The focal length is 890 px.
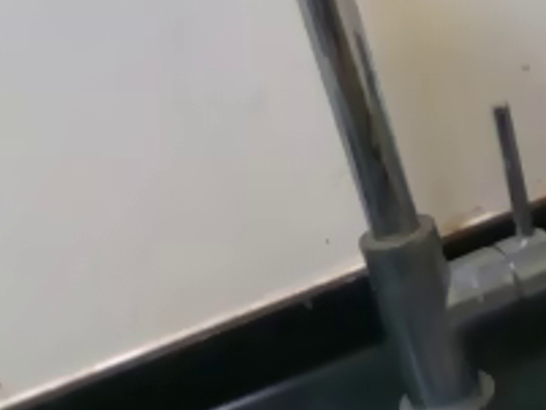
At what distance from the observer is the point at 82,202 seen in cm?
42.1

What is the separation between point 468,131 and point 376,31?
6.8cm

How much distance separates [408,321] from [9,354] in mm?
199

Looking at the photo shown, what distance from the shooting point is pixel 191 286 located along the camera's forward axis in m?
0.436

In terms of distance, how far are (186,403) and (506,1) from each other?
0.249 metres

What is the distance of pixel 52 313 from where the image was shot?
43.1 cm

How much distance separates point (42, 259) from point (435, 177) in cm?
19.5

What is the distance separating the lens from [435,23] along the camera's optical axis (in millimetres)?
429

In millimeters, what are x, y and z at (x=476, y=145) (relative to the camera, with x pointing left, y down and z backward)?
(-102, -29, -444)

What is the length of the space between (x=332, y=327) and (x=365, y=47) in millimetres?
148

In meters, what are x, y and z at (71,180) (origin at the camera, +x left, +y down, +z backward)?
(0.091, -0.010, -0.419)

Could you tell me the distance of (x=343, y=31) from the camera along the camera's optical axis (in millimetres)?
339

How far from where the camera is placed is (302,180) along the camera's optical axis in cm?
43.1

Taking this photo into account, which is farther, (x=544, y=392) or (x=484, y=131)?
(x=484, y=131)

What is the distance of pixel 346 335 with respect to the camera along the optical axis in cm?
43.4

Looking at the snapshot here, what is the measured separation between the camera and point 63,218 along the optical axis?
42.2cm

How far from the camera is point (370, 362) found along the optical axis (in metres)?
0.425

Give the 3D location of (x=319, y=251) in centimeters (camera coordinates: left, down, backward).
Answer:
(-2.3, 2.3, -44.0)

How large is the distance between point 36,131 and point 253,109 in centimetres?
9.8
